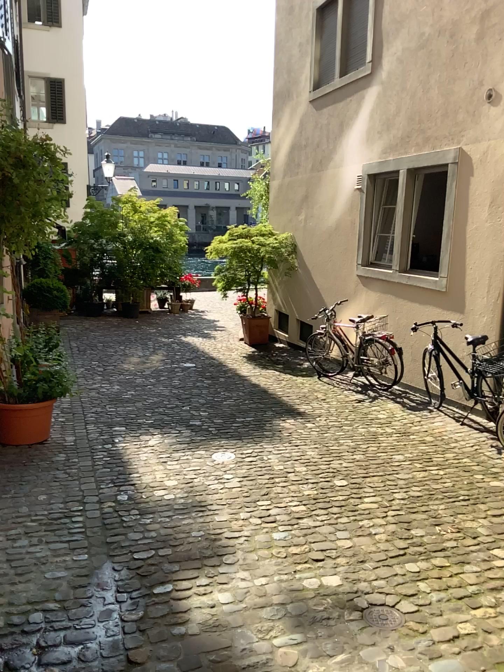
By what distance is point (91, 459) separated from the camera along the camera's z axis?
4.33 metres

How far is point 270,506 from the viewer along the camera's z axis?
11.9 feet

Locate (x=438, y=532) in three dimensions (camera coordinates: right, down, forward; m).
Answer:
(1.09, 1.17, 3.31)

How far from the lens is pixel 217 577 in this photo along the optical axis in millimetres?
2812

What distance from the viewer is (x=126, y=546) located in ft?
10.1

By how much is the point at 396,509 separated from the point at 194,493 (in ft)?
4.39

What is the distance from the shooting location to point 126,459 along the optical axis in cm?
435

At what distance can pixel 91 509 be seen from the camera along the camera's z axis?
11.5ft

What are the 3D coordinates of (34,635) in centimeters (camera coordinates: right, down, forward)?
(-92, 127, 235)

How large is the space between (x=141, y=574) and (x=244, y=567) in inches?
20.6

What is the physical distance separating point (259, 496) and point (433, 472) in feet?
4.58

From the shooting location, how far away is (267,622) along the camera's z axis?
249 centimetres

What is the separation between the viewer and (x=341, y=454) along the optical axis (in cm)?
460

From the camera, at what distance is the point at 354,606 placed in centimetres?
261

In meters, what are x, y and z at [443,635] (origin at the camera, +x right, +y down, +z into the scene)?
(0.82, 1.29, 2.40)
